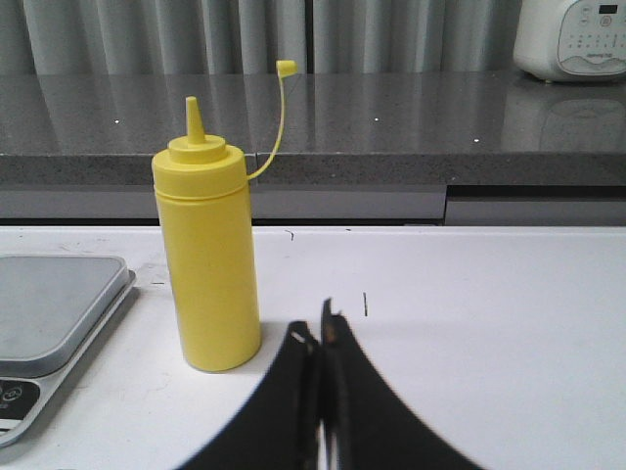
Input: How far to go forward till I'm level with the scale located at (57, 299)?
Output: 25.4 centimeters.
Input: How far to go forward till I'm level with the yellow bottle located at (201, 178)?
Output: 19.6 centimeters.
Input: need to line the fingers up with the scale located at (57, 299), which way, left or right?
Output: Left.
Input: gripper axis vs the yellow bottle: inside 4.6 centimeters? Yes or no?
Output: No.
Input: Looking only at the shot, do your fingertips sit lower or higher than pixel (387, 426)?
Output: Higher.
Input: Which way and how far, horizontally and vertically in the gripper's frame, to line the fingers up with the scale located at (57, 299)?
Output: Left 21.4 centimeters; down 12.8 centimeters.
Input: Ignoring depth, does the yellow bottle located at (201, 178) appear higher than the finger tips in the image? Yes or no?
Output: Yes.
